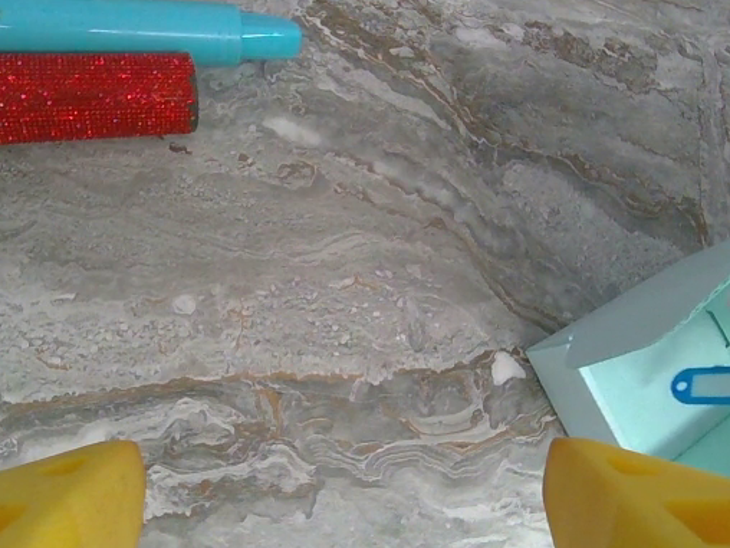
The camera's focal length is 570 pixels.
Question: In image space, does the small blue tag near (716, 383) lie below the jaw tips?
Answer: no

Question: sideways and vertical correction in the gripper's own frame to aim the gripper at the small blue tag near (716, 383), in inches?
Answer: right 8.9 inches; down 5.5 inches

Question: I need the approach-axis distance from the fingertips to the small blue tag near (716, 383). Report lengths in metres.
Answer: 0.207 metres

